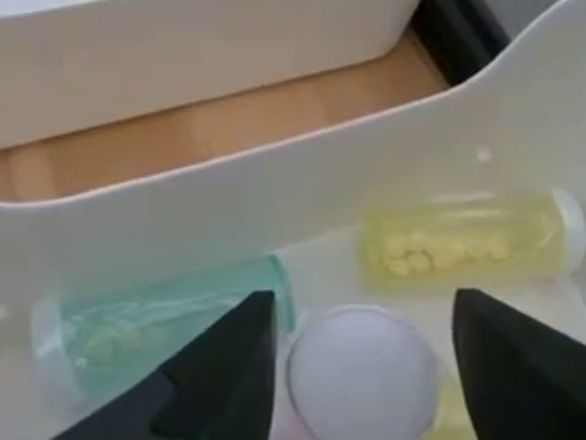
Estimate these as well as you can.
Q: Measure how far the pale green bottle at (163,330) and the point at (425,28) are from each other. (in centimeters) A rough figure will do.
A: About 16 centimeters
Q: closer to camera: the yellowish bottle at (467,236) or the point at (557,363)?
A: The point at (557,363)
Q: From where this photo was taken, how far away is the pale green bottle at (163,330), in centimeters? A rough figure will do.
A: About 16 centimeters
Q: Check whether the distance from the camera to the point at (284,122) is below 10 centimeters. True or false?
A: False
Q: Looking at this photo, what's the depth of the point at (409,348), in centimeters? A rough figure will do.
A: About 10 centimeters
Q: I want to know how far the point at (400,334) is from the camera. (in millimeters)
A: About 98 millimeters
